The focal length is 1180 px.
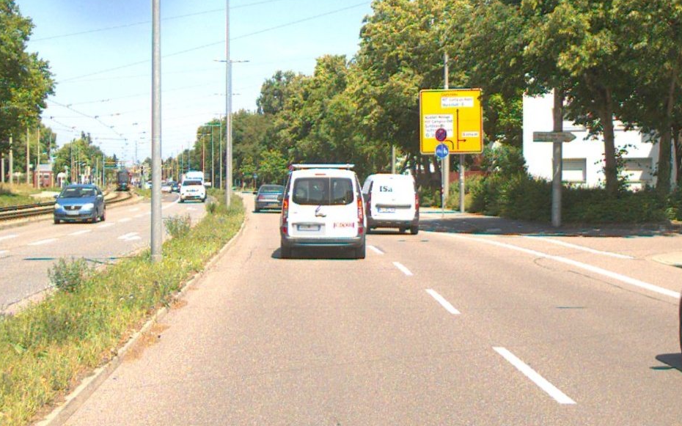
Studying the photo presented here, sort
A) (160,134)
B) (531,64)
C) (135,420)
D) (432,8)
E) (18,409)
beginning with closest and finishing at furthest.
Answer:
(18,409) → (135,420) → (160,134) → (531,64) → (432,8)

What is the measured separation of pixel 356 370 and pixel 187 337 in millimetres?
2467

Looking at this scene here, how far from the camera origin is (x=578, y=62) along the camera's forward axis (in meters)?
36.1

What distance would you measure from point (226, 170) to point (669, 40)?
60.0ft

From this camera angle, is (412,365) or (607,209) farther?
(607,209)

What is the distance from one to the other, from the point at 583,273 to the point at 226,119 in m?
27.7

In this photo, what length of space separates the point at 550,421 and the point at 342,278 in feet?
37.4

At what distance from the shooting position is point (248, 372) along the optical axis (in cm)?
962

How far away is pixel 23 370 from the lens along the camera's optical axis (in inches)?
323

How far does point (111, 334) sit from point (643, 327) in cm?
607

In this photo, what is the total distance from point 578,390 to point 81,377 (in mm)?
3675

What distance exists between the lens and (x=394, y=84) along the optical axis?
6926 centimetres

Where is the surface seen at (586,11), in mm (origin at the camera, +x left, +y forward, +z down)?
(-7727, 37226, -6054)

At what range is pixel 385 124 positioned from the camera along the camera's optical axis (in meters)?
75.8

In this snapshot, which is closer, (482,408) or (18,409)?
(18,409)

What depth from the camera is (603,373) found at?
9.81 m

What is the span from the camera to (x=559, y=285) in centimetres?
1793

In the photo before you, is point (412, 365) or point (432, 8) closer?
point (412, 365)

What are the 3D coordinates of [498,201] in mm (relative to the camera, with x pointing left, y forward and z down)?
(-7075, 53392, -497)

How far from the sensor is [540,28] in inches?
1448

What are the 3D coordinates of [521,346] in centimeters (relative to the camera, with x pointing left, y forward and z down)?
(-174, 1144, 122)

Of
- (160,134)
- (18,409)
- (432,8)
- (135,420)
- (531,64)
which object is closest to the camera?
(18,409)

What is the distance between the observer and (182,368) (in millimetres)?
9735
